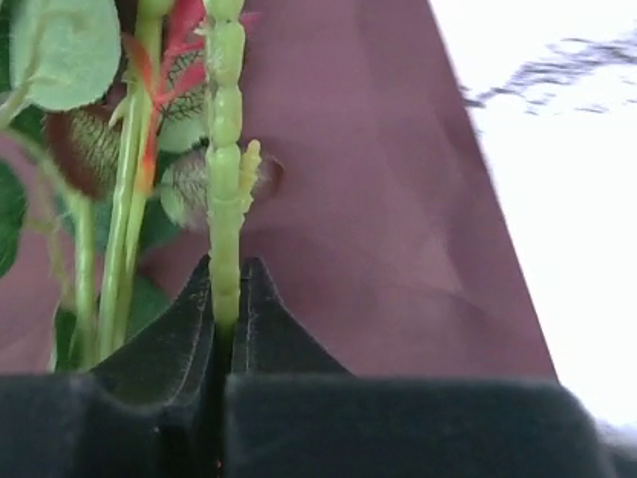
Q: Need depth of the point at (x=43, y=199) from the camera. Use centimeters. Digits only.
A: 15.2
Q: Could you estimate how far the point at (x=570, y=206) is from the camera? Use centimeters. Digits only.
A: 17.4
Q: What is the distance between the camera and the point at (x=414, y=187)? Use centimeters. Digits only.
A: 16.6
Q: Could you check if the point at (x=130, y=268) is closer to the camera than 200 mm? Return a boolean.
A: true
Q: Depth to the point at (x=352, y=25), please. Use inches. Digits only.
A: 5.9
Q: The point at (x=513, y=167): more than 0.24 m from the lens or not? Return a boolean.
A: false
